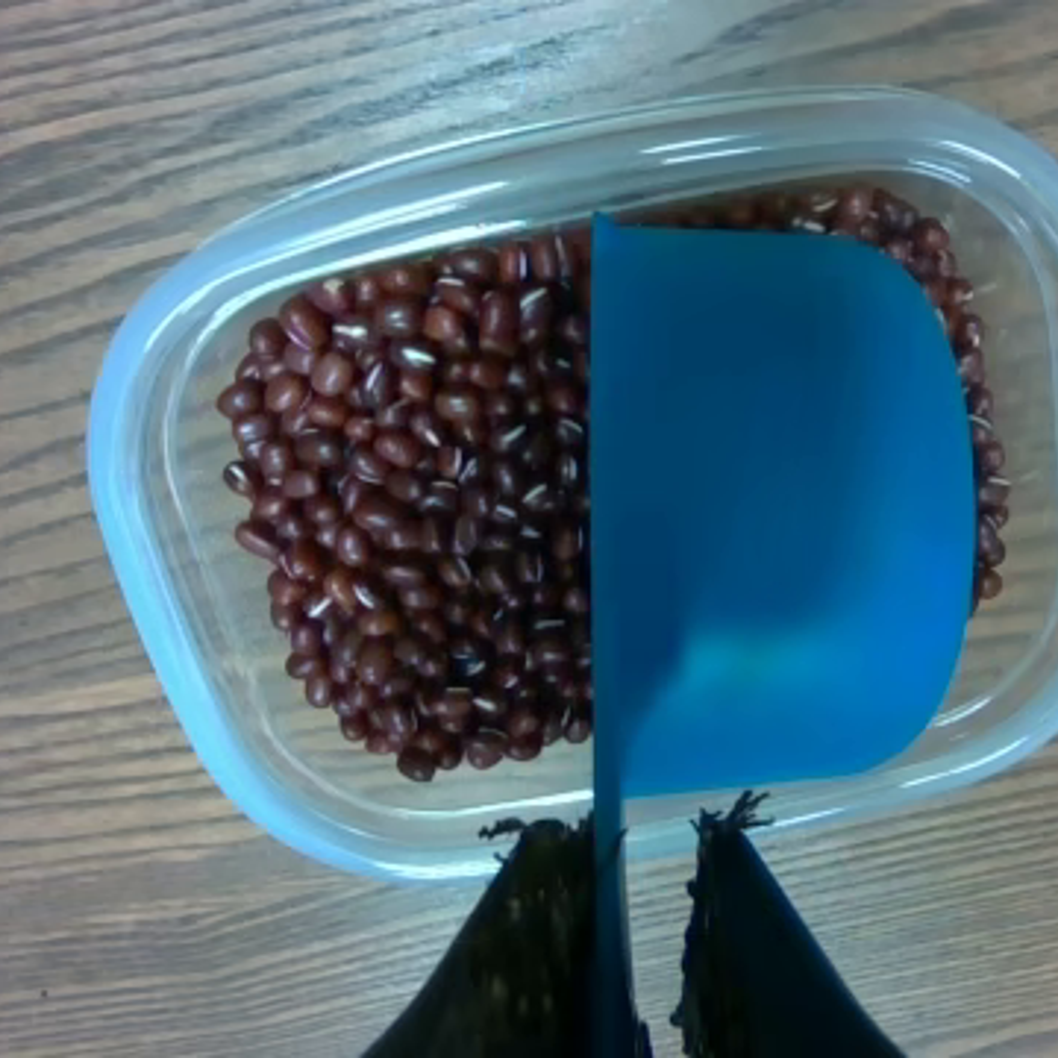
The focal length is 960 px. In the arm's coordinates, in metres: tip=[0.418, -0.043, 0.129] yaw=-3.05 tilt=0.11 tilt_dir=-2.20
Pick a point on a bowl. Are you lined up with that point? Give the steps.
Bowl: pixel (480, 189)
Spot straight below the gripper: (621, 478)
Offset right in the image ≈ -0.020 m
Offset up in the image ≈ 0.063 m
Image right, in the arm's axes = (cos(yaw), sin(yaw)) = (cos(-3.05), sin(-3.05)) = (-0.996, -0.091)
Image up, in the arm's axes = (-sin(yaw), cos(yaw)) = (0.091, -0.996)
Move = offset right × image right + offset up × image up = -0.020 × (-0.996, -0.091) + 0.063 × (0.091, -0.996) = (0.026, -0.061) m
Target = tip + move = (0.418, -0.043) + (0.026, -0.061) = (0.444, -0.104) m
Length of the move = √(0.026² + (-0.061)²) = 0.066 m
Lined up (within 0.02 m)? 0.066 ≥ 0.02, so no
